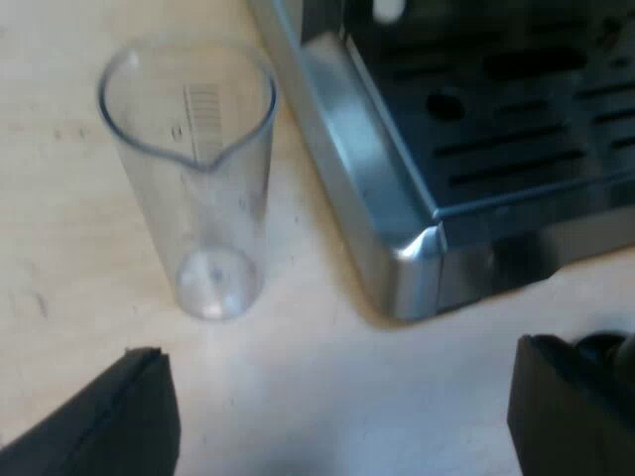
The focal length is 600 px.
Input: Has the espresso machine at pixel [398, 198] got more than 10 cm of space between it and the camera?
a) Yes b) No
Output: a
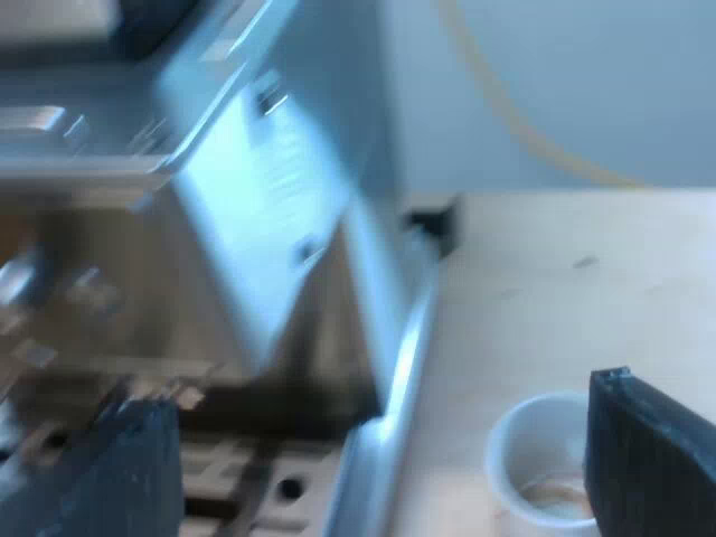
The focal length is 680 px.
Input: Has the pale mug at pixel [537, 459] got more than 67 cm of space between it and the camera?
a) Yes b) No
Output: b
